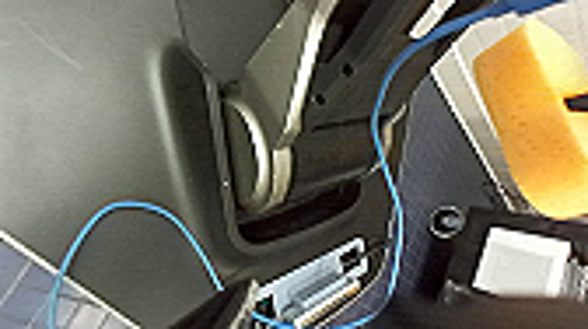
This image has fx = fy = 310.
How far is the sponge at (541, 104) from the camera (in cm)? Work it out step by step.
Physical span ≈ 19.2 cm
Endpoints: (515, 33), (581, 210)
Apparent span = sqrt((581 - 515)^2 + (210 - 33)^2) = 189 px
Distance = focal length * physical span / apparent span = 310 * 19.2 / 189 = 31.5 cm
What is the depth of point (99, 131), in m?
0.267
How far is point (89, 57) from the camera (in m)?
0.264
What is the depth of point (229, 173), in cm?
30.2
